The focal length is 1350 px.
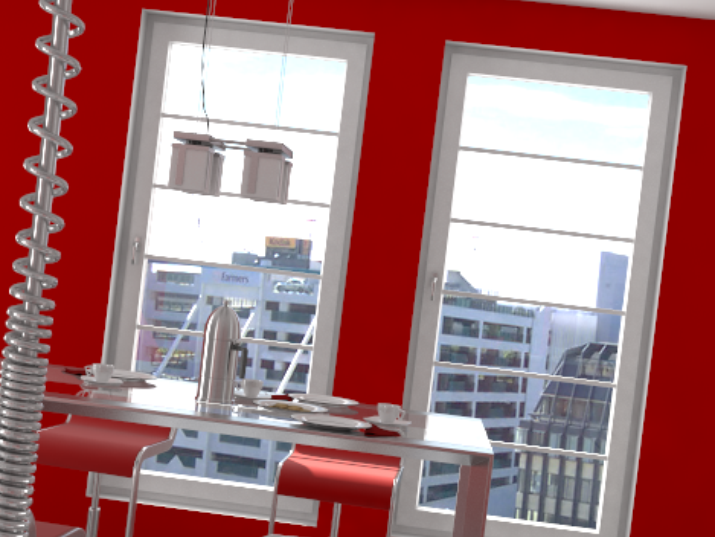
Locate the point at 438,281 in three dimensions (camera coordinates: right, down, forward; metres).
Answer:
(0.35, 0.06, 5.80)

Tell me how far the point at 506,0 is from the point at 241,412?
2.74 meters

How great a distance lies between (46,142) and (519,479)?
5001 millimetres

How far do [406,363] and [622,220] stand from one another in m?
1.10

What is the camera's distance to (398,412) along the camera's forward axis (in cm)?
368

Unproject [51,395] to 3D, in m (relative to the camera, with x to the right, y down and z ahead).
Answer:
(-0.79, 0.33, 3.45)

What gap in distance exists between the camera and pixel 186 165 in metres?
3.66

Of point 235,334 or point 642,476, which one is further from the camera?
point 642,476

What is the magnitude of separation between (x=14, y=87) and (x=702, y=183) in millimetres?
2937

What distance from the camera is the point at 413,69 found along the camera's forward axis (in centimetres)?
570

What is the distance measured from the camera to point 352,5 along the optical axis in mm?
5713

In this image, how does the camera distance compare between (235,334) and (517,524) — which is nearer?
(235,334)

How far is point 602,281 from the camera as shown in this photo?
579 centimetres

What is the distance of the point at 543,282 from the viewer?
580cm

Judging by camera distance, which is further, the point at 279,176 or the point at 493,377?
the point at 493,377

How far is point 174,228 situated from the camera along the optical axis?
5877 mm

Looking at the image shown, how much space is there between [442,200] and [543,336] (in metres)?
0.72

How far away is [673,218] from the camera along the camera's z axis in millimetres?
5648

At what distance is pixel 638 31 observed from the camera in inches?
223

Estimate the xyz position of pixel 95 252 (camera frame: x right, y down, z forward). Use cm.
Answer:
(-113, -7, 577)

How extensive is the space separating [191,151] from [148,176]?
2.25 m
